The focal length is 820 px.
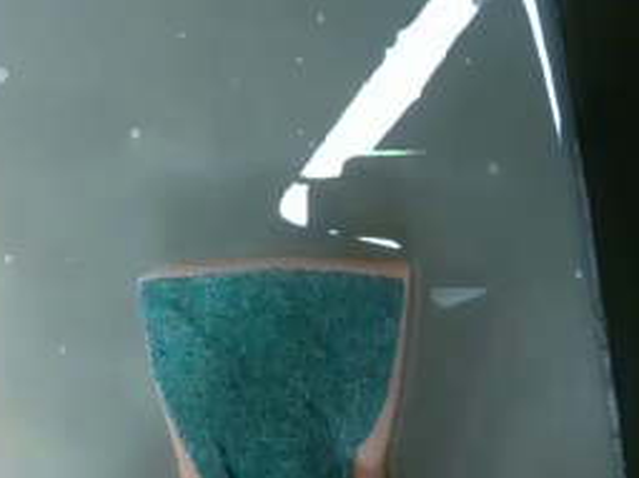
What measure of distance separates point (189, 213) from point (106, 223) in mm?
20

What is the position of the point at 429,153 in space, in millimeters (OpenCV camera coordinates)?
(24, -19, 183)

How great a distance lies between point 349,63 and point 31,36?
73mm

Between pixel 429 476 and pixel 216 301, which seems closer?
pixel 216 301

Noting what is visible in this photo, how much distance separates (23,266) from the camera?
0.617 ft

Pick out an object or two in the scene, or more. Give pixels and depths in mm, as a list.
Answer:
- green rectangular sponge (286, 461): 158 mm

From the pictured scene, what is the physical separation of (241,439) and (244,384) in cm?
1.2

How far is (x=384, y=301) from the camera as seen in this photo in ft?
0.52

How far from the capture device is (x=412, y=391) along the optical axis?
0.18m

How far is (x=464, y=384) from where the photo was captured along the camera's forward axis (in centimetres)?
18.4

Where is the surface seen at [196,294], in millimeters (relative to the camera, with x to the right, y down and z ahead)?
(-24, 11, 159)

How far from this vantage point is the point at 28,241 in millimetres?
188

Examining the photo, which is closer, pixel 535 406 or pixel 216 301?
pixel 216 301

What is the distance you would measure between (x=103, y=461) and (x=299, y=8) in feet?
0.38

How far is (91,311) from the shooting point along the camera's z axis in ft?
0.62

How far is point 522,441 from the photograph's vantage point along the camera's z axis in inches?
7.23

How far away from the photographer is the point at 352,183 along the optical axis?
0.18m
